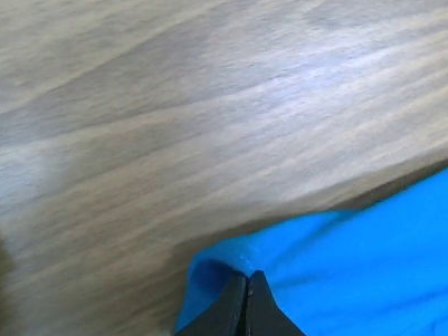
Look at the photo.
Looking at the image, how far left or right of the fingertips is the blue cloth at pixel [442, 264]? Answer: right 0.085 metres
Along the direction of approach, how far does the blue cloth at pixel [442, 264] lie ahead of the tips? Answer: 0.027 metres
